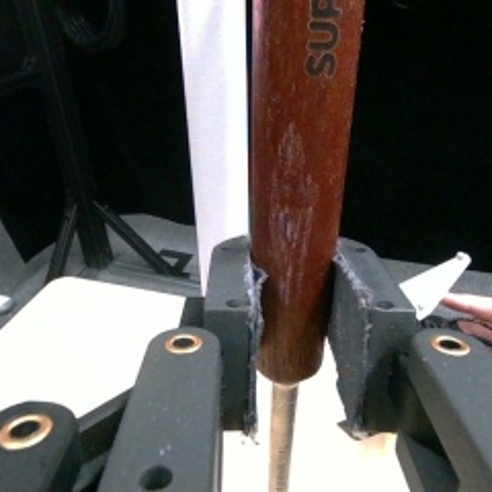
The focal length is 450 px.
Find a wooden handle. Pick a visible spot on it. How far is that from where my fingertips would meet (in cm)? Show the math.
Where the fingertips would meet: pixel (288, 275), depth ≈ 11.4 cm
Wooden handle: pixel (306, 29), depth ≈ 7.2 cm
Forward = object depth − fingertip depth = 7.2 − 11.4 = -4.2 cm
Right of the fingertips ≈ -0.1 cm
Down from the fingertips ≈ -4.2 cm
Distance = √(forward² + right² + down²) = √((-4.2)² + (-0.1)² + (-4.2)²) = 5.9 cm
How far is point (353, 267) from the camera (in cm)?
8.8
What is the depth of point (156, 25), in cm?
122.5
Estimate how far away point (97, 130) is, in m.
1.49
